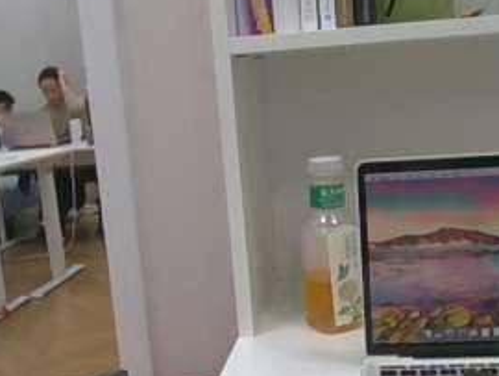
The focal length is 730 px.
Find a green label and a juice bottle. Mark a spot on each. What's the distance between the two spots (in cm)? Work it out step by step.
Green label: at (324, 193), depth: about 83.4 cm
Juice bottle: at (333, 295), depth: about 83.8 cm
Difference across the image: about 11.7 cm
Depth difference = 83.8 - 83.4 = 0.4 cm
Total distance = sqrt(difference across the image^2 + depth difference^2) = sqrt(11.7^2 + 0.4^2) = 11.7 cm
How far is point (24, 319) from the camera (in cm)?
342.5
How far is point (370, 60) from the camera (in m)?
1.011
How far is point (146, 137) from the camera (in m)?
1.089
